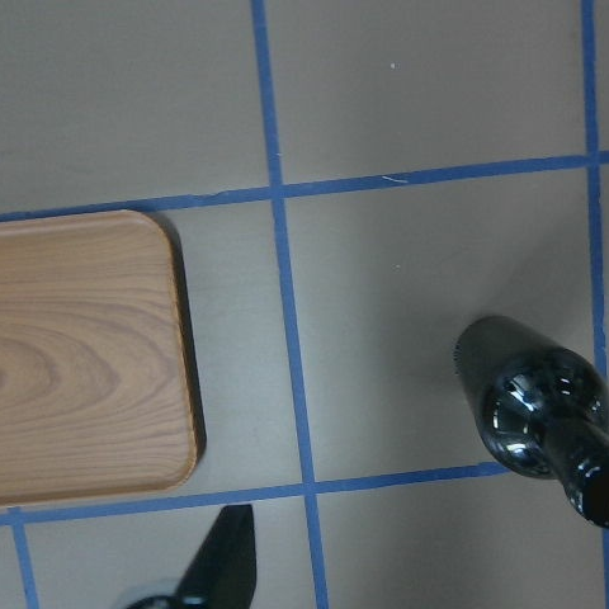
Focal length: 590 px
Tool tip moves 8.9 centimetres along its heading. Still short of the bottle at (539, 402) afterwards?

yes

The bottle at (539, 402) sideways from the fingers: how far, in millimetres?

right by 66 millimetres

